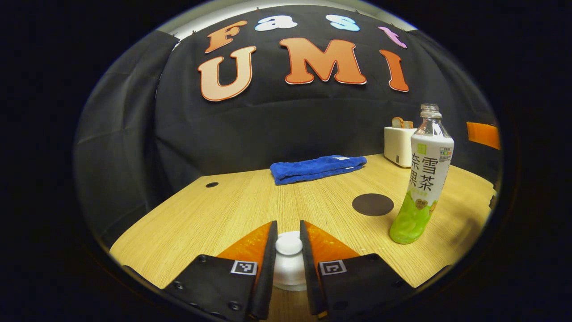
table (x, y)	(223, 210)
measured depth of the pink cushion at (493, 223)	Pink cushion not visible
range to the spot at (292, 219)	29.3 cm
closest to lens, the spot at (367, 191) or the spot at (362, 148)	The spot at (367, 191)
